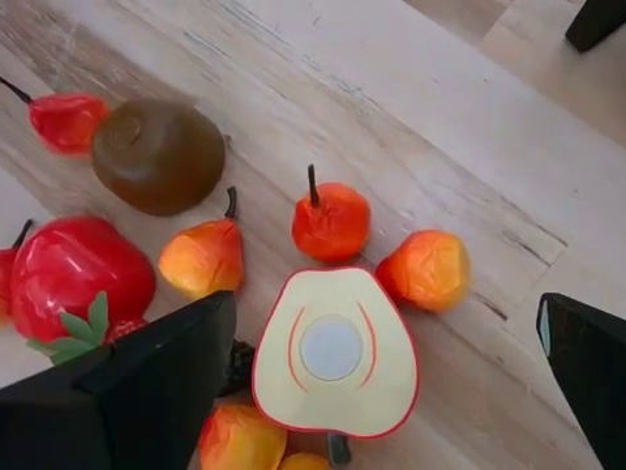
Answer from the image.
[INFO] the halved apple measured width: 2.1 inches
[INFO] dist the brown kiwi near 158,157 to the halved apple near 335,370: 4.1 inches
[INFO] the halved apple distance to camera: 5.5 inches
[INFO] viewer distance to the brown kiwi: 6.4 inches
